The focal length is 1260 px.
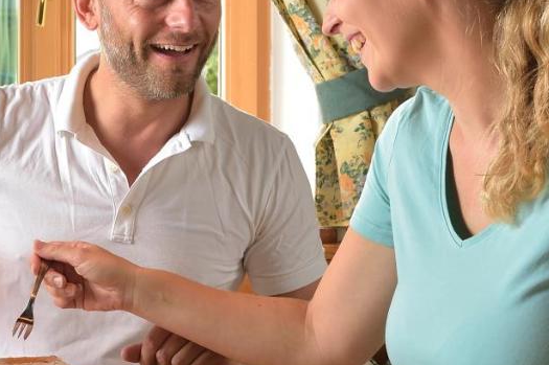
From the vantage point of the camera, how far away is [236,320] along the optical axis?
5.37ft

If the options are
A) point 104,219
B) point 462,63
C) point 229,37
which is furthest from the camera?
point 229,37

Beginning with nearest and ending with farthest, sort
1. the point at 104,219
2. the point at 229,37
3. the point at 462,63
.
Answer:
the point at 462,63
the point at 104,219
the point at 229,37

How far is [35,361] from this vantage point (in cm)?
149

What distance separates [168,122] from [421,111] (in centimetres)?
57

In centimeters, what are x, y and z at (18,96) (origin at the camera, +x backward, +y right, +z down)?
(-206, -42, -14)

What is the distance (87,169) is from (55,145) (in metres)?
0.07

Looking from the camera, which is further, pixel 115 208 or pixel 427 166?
pixel 115 208

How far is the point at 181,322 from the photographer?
163cm

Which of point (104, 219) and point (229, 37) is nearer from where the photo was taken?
point (104, 219)

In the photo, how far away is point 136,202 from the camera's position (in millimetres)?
1976

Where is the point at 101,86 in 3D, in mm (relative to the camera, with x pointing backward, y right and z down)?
(-2075, -287, -160)

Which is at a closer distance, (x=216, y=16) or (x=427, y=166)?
(x=427, y=166)

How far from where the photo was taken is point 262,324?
5.39ft

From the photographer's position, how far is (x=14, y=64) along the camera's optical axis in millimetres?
3208

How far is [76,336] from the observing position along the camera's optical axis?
1930 millimetres

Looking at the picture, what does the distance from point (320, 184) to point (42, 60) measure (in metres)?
0.80

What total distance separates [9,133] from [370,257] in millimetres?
691

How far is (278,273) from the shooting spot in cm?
208

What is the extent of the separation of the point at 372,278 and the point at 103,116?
2.09ft

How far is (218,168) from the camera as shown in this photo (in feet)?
6.69

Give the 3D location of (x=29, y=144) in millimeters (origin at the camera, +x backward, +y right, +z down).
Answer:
(-2002, -394, -61)

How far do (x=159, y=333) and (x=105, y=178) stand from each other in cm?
38
